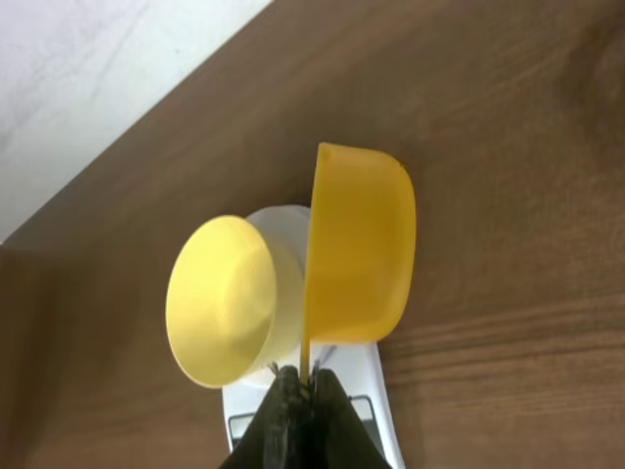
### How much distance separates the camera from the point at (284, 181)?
40.1 centimeters

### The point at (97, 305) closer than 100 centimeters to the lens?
Yes

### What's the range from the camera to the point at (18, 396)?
69.7 centimeters

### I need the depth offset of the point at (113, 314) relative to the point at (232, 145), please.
8.8 centimeters

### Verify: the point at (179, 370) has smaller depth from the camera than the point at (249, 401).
No

